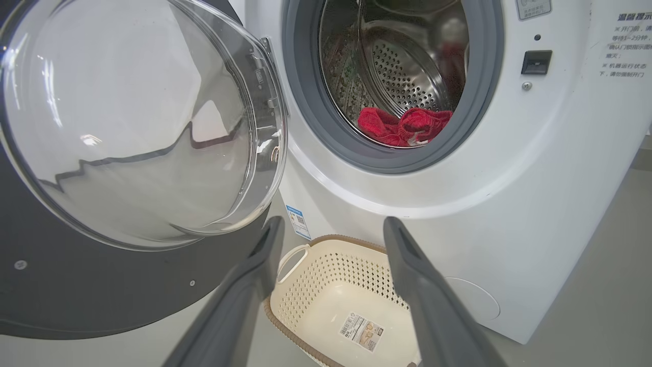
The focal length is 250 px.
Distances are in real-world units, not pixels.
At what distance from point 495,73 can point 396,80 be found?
41.7cm

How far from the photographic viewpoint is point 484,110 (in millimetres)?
266

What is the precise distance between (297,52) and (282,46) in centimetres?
2.6

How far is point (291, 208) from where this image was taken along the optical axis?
0.641m

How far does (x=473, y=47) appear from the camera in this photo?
0.786 feet

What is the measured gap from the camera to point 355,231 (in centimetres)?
51.3

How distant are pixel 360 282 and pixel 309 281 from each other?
0.111m

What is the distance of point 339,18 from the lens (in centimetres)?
53.3

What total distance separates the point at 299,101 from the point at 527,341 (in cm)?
53.3

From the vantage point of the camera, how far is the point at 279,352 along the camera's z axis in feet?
1.523

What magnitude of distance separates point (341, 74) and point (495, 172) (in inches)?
16.29

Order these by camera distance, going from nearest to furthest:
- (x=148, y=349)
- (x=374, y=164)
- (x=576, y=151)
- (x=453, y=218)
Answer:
(x=576, y=151) → (x=453, y=218) → (x=374, y=164) → (x=148, y=349)

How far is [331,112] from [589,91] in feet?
1.149

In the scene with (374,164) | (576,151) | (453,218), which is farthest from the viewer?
(374,164)

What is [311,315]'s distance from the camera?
0.518m

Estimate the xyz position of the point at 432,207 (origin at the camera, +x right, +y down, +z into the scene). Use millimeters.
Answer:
(164, 35, 371)

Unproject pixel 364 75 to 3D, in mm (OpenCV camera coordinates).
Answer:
(106, -279, 636)

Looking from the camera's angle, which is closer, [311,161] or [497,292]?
[497,292]

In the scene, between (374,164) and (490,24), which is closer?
(490,24)

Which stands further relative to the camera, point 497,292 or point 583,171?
point 497,292

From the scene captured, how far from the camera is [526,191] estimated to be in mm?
260

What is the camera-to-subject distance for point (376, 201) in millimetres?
448

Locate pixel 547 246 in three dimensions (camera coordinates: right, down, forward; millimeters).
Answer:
(256, 71, 273)
